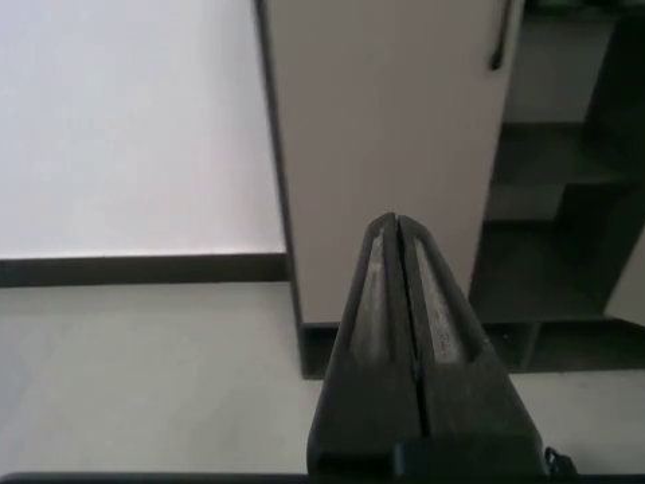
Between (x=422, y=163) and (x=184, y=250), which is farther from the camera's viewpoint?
(x=184, y=250)

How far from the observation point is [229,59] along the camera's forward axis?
576 millimetres

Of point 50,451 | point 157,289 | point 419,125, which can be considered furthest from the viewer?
point 157,289

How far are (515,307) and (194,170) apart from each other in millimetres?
487

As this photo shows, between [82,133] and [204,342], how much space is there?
33.7cm

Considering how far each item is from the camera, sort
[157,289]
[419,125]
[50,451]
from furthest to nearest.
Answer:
[157,289] > [50,451] > [419,125]

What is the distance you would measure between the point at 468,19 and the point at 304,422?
47.8 cm

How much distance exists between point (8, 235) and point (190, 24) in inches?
17.82

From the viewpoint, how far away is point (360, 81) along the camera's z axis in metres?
0.370

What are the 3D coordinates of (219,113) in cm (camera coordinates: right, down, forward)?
(-13.8, -17.5, 61.7)

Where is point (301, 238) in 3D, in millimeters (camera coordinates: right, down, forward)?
(-20, -3, 461)

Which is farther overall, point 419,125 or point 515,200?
point 515,200

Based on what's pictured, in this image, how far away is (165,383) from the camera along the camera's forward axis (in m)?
0.615

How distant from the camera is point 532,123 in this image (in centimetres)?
59.3

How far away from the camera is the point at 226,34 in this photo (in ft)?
1.832

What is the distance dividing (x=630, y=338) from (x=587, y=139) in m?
0.308

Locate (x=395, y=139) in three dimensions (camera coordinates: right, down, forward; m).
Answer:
(0.067, -0.093, 0.397)

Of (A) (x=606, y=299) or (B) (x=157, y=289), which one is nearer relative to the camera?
(A) (x=606, y=299)

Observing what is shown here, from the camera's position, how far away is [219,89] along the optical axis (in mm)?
598

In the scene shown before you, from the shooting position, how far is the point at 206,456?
1.729 ft

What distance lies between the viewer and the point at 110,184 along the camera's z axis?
681 millimetres

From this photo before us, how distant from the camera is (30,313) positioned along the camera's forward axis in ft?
2.407

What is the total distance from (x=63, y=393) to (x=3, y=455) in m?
0.087
